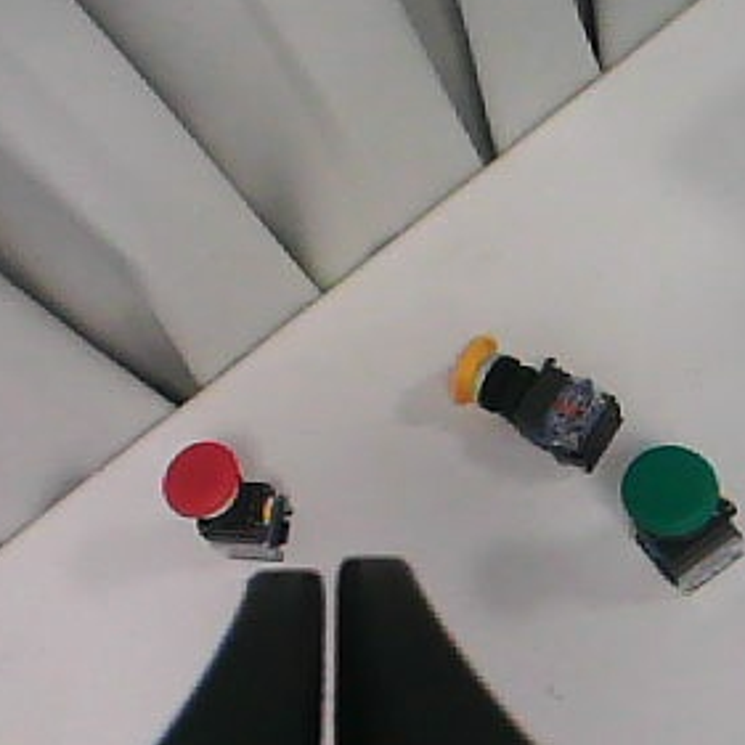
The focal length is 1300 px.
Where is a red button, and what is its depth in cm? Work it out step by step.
Position in the image: (200, 483)
Endpoints: (174, 509), (233, 450)
Apparent size = √((233 - 174)² + (509 - 450)²) = 83 px
Physical size ≈ 3.9 cm
Depth = focal length · physical size / apparent size = 1300 · 3.9 / 83 = 61.1 cm
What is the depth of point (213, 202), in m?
0.631
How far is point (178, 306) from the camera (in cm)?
66.8
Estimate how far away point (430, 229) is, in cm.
73.5
